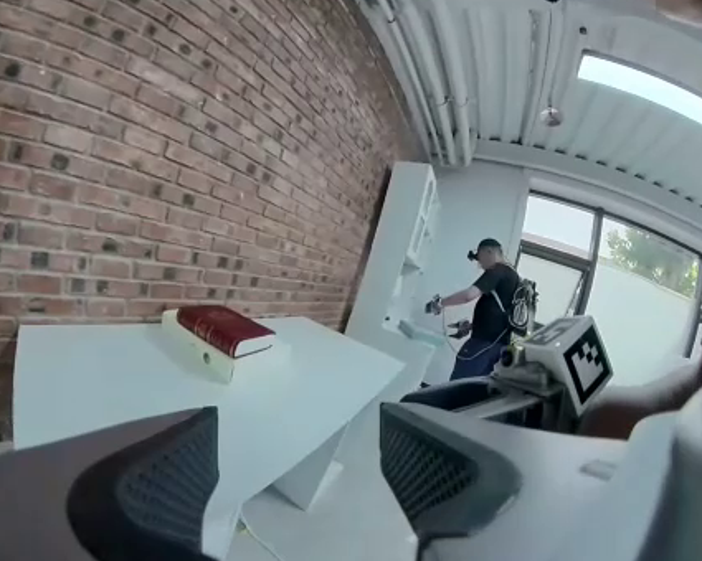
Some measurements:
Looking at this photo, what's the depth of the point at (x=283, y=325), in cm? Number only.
107.2
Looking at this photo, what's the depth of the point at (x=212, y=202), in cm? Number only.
69.3
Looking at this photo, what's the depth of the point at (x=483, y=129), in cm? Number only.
246.9
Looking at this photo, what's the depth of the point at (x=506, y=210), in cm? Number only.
260.0
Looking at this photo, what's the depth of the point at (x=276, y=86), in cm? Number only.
76.1
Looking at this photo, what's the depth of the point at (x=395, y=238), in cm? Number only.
171.6
